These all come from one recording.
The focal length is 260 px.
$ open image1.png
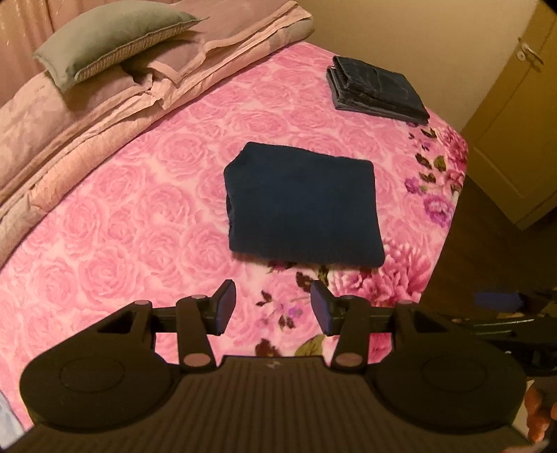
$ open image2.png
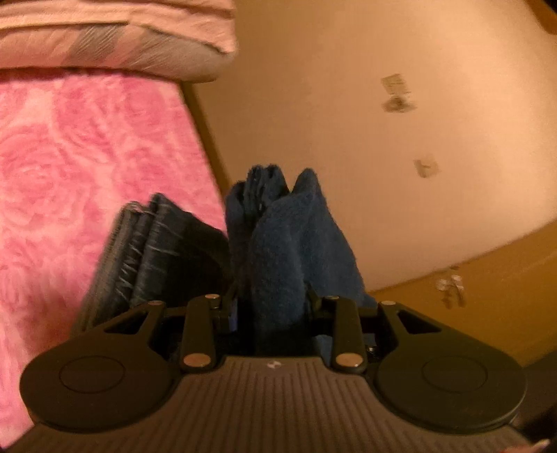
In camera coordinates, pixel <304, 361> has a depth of 6.0 cm.
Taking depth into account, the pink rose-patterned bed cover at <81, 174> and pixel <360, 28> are 123.3 cm apart.
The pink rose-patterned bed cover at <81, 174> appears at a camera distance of 23.8 cm.
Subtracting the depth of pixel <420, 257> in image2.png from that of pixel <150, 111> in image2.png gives -67.7 cm.
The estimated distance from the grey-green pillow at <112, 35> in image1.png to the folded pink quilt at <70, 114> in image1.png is 20.0 cm.
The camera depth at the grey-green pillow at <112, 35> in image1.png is 37.7 cm.
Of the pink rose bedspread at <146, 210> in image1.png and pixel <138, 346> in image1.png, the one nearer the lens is pixel <138, 346> in image1.png.
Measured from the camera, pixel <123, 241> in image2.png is 22.2 cm away.
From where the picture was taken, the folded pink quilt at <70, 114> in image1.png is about 40.7 cm away.
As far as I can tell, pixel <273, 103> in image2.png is 113.4 cm from the camera.
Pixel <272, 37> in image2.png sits 104.7 cm from the camera.
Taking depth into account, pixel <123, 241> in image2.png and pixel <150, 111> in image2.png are 24.2 cm apart.
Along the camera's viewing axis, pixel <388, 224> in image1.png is 50.5 cm out.
